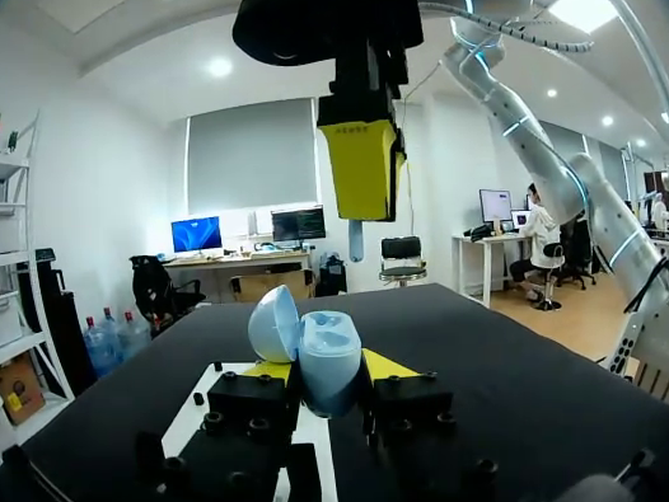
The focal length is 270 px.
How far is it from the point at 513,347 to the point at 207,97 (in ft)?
10.362

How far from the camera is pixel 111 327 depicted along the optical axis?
1.365 metres

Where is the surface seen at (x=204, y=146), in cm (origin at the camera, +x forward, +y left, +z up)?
(271.9, 152.8, 123.1)

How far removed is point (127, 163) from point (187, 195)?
0.861 meters

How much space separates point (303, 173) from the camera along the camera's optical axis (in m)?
2.817

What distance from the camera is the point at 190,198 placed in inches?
107.73

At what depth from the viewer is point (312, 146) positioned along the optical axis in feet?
9.219

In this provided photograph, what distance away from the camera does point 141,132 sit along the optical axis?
2.156m

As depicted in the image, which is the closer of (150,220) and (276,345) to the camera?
(276,345)

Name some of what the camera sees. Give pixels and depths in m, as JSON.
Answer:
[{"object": "open case", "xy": [322, 353], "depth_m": 0.094}]

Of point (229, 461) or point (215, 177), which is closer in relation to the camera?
point (229, 461)

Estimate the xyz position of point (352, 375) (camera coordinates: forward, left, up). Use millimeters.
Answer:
(95, -7, -48)

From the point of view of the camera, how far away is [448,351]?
33.5 centimetres

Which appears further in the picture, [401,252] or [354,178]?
[401,252]

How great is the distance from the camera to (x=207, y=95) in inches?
90.32

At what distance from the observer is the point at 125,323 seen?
1431mm

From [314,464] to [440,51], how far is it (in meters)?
2.744

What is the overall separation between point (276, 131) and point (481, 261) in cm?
270.1
